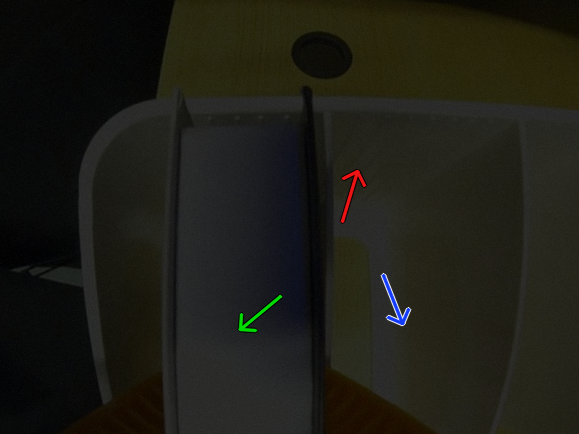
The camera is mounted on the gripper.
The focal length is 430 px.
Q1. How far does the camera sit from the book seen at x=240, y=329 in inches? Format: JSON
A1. {"estimate_in": 4.2}

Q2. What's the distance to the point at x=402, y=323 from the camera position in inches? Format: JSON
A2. {"estimate_in": 12.0}

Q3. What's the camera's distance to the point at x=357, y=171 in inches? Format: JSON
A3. {"estimate_in": 8.7}

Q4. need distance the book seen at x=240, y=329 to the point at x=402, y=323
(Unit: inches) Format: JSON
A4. {"estimate_in": 9.0}

